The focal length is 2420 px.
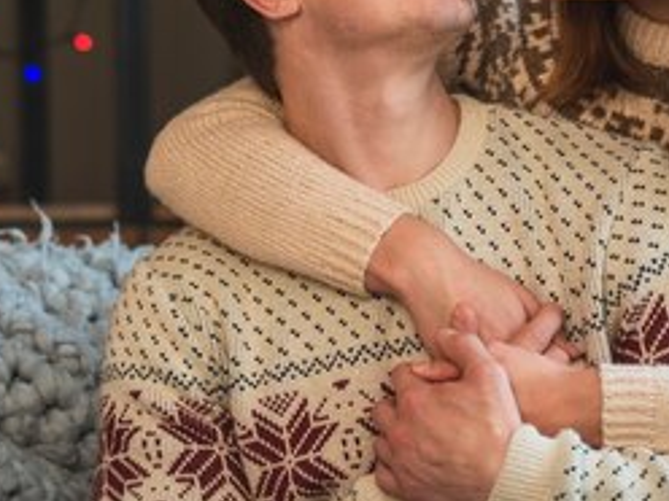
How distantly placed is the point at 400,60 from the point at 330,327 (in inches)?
9.2

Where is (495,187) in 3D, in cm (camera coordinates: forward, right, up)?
(197, 13, 5)

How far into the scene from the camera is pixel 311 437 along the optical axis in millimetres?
1875

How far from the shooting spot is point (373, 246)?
1.85 meters

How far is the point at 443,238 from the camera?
1.86 metres

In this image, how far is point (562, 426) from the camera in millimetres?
1768

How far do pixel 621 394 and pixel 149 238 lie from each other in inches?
70.7

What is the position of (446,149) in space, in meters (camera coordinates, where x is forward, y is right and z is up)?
(2.00, 0.09, 0.08)

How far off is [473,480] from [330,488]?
19 centimetres

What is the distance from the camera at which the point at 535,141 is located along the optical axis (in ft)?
6.56

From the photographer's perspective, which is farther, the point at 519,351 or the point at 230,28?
the point at 230,28

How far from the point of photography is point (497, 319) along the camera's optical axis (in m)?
1.82

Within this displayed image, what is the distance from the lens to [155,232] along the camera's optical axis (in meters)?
3.57

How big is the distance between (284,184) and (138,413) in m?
0.21

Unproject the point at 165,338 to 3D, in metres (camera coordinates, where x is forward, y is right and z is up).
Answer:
(1.90, -0.13, -0.07)

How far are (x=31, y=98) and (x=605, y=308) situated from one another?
235 cm

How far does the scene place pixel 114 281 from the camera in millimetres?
2236

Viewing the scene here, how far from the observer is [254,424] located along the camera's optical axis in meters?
1.88

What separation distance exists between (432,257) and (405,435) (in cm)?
15
